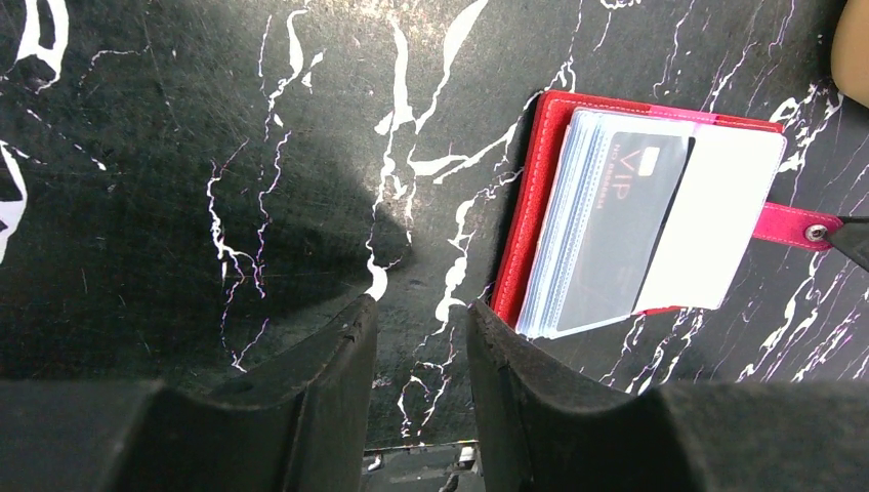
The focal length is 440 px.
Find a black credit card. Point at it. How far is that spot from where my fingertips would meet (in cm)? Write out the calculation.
Where the fingertips would meet: at (419, 303), depth ≈ 14.9 cm
Black credit card: at (647, 158), depth ≈ 17.3 cm
Forward = object depth − fingertip depth = 17.3 − 14.9 = 2.4 cm
Right of the fingertips ≈ 8.9 cm
Down from the fingertips ≈ -5.4 cm
Straight-line distance = √(forward² + right² + down²) = √(2.4² + 8.9² + (-5.4)²) = 10.7 cm
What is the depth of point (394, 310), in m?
0.170
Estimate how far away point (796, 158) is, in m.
0.247
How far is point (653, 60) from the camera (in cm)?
17.3
